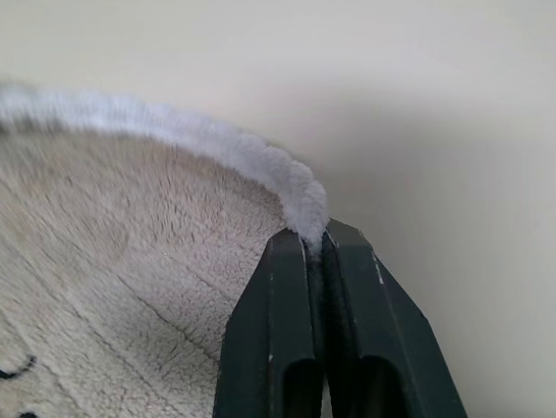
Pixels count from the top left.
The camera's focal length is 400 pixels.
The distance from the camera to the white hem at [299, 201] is 9 cm.
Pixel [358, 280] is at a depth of 7 cm.
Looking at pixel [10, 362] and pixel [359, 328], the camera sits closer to pixel [359, 328].
